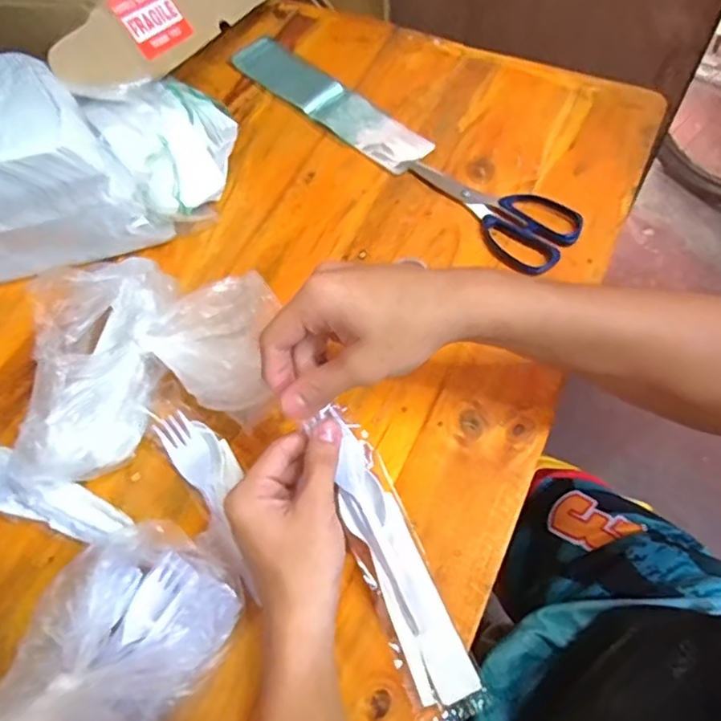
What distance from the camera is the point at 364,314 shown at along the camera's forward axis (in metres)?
0.335

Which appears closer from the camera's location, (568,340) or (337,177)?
(568,340)

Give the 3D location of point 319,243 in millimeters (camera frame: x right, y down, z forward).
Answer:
(-37, -106, 539)

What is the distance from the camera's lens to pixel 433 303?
1.102ft

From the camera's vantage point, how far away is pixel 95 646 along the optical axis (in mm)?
359

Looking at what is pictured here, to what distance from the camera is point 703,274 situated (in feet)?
4.449

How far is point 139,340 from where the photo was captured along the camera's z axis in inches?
17.48

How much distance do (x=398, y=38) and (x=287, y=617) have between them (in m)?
0.587

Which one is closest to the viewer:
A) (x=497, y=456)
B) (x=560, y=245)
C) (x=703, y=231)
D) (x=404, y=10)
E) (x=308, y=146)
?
(x=497, y=456)

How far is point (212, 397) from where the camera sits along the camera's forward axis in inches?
17.39

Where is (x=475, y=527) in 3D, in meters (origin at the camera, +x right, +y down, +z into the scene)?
(0.081, 0.117, 0.419)

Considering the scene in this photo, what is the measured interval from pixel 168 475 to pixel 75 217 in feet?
0.752

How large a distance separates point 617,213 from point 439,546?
0.344 metres

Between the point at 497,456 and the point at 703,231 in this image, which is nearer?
the point at 497,456

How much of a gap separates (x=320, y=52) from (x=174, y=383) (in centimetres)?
43.4

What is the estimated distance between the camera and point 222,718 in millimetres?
373

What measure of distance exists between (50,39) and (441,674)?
22.55 inches

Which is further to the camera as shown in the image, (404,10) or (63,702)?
(404,10)

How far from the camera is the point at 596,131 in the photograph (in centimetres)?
59.4

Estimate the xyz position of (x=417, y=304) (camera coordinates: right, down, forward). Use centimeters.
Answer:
(3.2, -3.1, 33.6)

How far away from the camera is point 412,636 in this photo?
37.8 cm

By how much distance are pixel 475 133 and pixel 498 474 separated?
34.6cm

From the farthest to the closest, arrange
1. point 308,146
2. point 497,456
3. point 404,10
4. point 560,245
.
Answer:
point 404,10 → point 308,146 → point 560,245 → point 497,456
